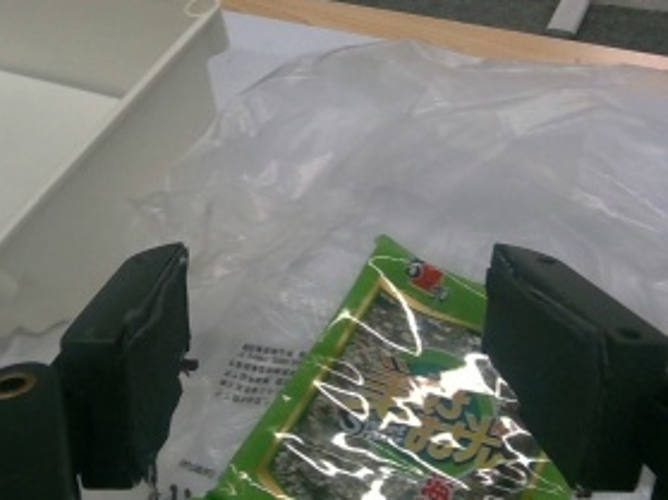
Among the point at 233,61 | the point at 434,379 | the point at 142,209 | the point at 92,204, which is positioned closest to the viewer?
the point at 142,209

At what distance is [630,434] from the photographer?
0.07 metres

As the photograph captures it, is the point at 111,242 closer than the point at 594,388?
No

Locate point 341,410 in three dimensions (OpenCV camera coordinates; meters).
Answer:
(0.002, 0.061, 0.199)

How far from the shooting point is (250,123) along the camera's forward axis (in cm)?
22.9

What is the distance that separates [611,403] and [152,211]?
0.15 metres

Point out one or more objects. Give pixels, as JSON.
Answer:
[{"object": "crinkly clear bag", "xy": [506, 154]}]

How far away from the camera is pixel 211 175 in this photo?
0.23 meters

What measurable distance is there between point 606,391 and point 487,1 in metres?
1.61

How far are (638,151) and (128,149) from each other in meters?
0.22

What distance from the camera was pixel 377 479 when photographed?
18.6 cm

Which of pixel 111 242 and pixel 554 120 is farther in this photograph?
pixel 111 242

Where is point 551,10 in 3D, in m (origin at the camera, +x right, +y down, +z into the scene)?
(0.570, -0.632, 1.412)

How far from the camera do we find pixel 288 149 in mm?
245

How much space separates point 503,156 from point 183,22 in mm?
191

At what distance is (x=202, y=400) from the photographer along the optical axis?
22.2 cm

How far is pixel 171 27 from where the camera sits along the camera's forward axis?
0.29 m

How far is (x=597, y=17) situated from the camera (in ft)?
4.57
